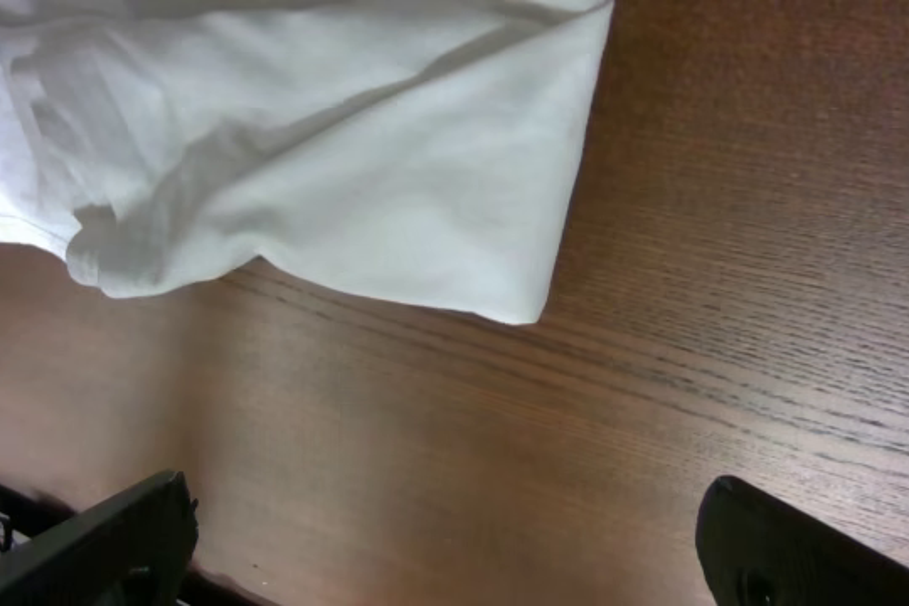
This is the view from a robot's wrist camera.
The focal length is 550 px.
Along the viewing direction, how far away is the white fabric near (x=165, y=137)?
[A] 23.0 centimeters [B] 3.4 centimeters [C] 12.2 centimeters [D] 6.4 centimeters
A
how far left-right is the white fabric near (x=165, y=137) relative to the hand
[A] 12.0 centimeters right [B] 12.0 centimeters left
B
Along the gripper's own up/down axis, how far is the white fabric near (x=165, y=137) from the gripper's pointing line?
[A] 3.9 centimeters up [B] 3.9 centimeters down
A
